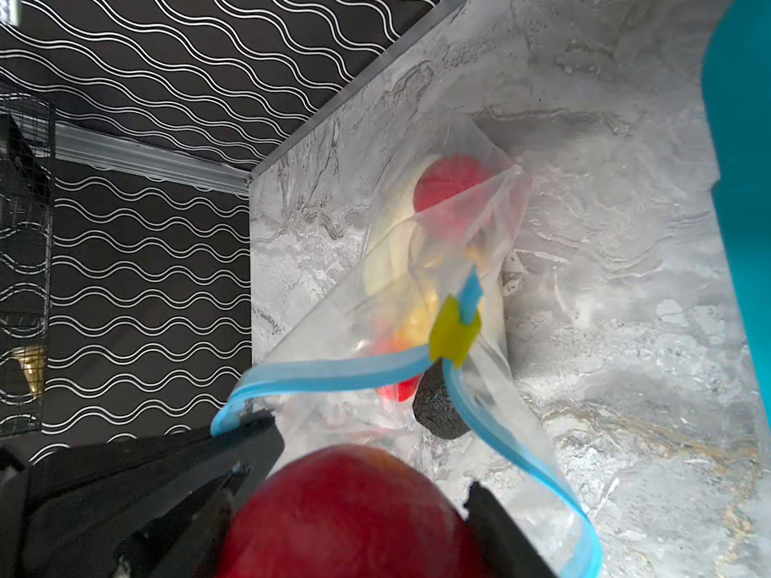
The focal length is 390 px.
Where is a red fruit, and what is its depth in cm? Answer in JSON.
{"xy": [349, 556], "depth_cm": 6.8}
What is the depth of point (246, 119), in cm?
58.2
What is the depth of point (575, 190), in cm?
26.6
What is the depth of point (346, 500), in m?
0.076
